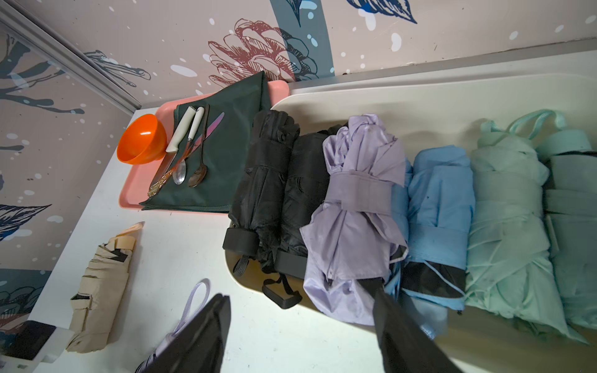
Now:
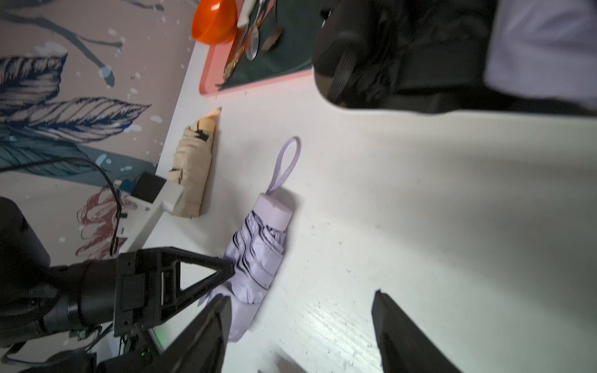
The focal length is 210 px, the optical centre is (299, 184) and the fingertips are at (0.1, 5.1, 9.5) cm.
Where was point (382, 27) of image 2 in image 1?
[262, 244]
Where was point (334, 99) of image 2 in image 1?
[235, 277]
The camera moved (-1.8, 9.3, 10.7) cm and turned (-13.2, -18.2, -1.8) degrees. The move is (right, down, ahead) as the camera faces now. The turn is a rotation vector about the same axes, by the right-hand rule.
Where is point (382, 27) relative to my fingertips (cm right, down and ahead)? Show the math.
Same point in image 1: (262, 244)
Lens distortion: small, but non-square pixels can throw off triangulation
Estimated depth ≈ 12.6 cm
Right of the camera ≈ 5.0 cm
Down from the camera ≈ -8.8 cm
From the fingertips = (right, down, depth) - fingertips = (5.0, -8.8, 12.6) - (0.1, 5.1, 9.5) = (4.9, -13.9, 3.1) cm
Between the fingers? no
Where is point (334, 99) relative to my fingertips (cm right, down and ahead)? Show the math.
Same point in image 1: (235, 277)
Lens distortion: small, but non-square pixels can throw off triangulation
Estimated depth ≈ 15.1 cm
Right of the camera ≈ 2.5 cm
Down from the camera ≈ -5.7 cm
From the fingertips = (right, down, depth) - fingertips = (2.5, -5.7, 15.1) - (0.1, 5.1, 9.5) = (2.4, -10.8, 5.6) cm
Between the fingers? no
